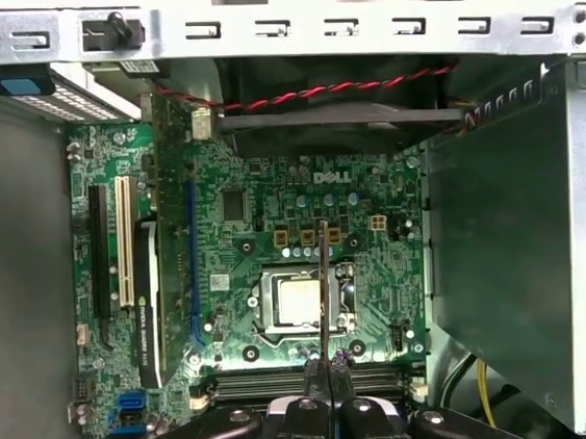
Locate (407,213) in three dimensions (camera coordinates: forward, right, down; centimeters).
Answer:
(29.2, 8.2, -0.4)

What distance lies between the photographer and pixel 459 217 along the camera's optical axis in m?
0.250

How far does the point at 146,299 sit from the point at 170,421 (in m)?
0.124

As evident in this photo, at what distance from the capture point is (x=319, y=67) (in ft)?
0.472

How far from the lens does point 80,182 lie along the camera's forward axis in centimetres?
28.6

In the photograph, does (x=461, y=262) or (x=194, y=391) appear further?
(x=194, y=391)

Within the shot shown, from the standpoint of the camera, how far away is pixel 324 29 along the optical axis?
131 millimetres

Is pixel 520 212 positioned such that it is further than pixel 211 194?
No

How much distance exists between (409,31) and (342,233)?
17.5cm

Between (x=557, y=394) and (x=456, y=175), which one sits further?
(x=456, y=175)

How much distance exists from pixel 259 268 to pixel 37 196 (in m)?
0.148

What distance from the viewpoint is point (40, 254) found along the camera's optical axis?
257 mm

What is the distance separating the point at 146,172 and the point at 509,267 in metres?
0.231

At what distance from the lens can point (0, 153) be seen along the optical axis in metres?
0.224

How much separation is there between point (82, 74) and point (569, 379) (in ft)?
0.812

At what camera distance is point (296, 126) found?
0.483 feet

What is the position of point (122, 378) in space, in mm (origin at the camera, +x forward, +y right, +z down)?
(289, -119, 111)

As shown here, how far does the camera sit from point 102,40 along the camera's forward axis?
0.424 feet

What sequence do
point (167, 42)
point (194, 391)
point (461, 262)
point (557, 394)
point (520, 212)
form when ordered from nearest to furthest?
point (167, 42)
point (557, 394)
point (520, 212)
point (461, 262)
point (194, 391)

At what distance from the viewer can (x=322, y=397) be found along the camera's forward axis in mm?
119

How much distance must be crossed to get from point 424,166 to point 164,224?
0.610 feet

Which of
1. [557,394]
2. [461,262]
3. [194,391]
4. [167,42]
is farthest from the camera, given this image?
[194,391]

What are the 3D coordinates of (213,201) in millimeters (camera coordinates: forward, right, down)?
(289, -55, -13)
